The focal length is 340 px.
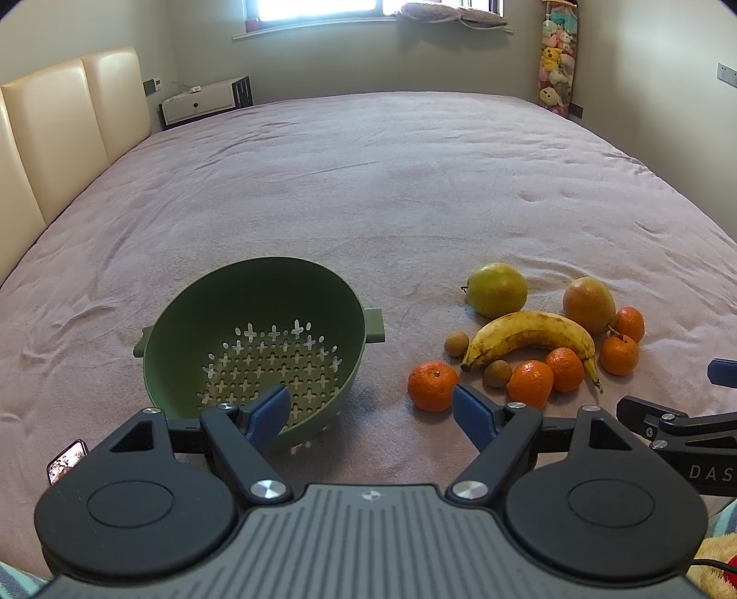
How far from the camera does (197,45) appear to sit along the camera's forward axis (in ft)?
5.050

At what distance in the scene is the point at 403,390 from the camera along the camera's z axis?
0.316 m

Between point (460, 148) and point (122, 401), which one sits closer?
point (122, 401)

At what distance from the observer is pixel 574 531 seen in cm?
4.2

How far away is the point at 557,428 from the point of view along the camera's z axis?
0.272 feet

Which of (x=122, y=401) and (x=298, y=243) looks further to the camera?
(x=298, y=243)

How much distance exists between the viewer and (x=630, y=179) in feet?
2.261

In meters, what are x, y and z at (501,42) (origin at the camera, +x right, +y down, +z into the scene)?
(0.910, -1.850, 1.725)

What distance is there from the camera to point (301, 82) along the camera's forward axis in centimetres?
186.0

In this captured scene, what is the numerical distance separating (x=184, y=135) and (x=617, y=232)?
1.496 meters

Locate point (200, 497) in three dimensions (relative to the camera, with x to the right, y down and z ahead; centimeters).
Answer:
(-3.4, 3.7, 5.5)

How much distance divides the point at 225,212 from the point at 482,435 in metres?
0.616

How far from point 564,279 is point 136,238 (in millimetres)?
744

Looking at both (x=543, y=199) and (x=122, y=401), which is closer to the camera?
(x=122, y=401)

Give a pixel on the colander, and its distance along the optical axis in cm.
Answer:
[258,341], 36.1 cm

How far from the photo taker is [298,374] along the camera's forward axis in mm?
332

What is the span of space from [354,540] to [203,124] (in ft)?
5.429

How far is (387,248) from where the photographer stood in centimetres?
47.2
